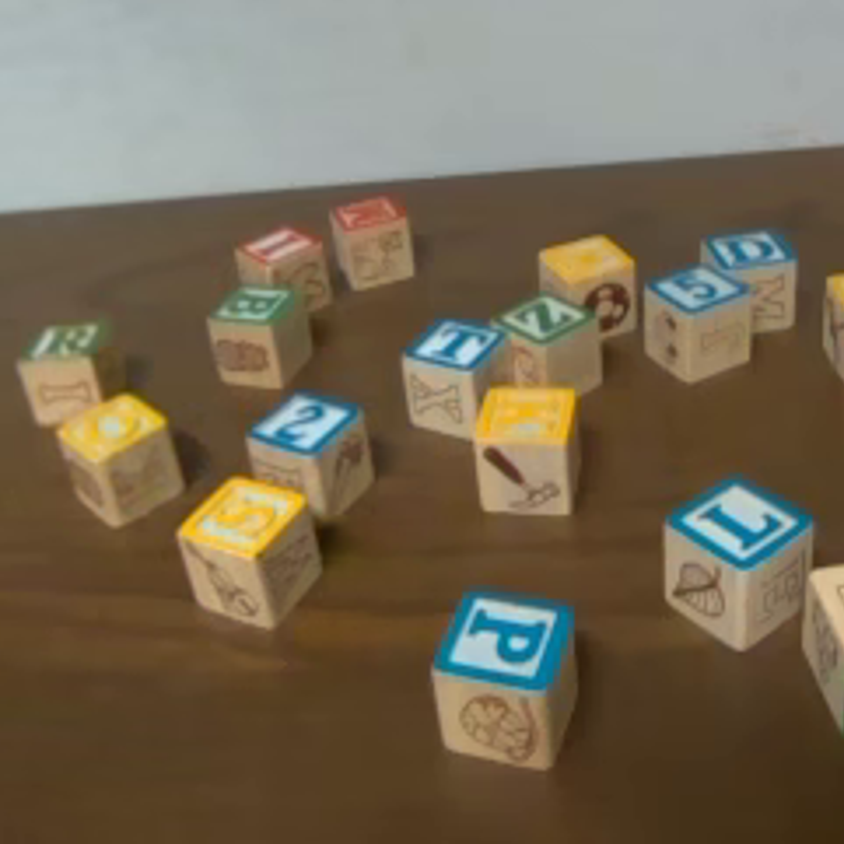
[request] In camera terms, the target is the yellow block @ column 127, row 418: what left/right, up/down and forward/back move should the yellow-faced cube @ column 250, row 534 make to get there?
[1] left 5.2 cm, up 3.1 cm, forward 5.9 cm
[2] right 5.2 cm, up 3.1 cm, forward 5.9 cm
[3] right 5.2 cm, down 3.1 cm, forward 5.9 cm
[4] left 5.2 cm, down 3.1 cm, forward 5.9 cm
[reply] 1
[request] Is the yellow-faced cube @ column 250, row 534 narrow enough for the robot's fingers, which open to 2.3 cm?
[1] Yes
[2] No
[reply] 2
